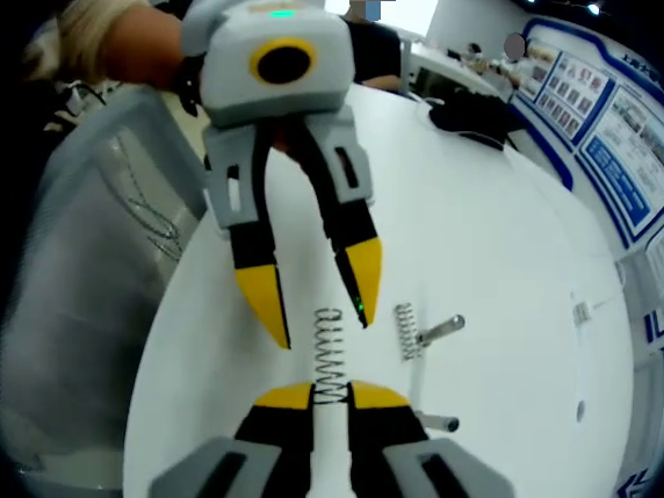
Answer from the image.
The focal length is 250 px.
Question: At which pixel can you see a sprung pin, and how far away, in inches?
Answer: [445, 324], 6.6 inches

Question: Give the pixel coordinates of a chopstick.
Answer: not in frame

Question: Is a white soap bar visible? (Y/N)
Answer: N

